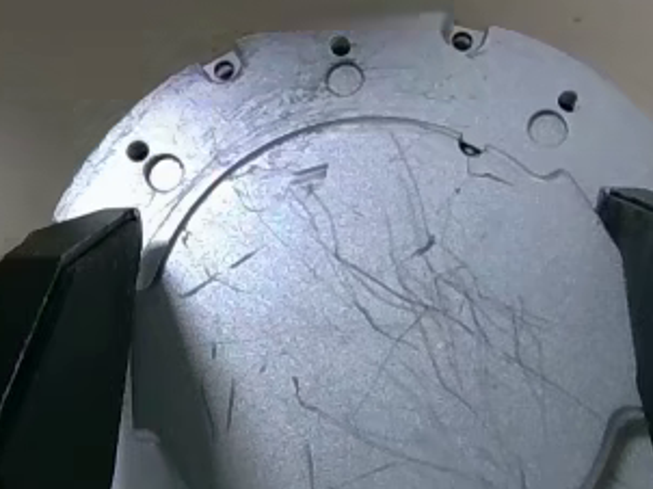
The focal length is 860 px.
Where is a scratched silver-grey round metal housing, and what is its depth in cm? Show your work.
Location: (383, 366)
Edges: (141, 273), (629, 346)
Size in pixels = √((629 − 141)² + (346 − 273)²) = 493 px
Real size ≈ 5.6 cm
Depth = focal length × real size / size in pixels = 860 × 5.6 / 493 = 9.8 cm
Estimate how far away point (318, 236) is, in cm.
10.0
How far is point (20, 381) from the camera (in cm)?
6.5
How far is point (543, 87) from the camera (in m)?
0.105
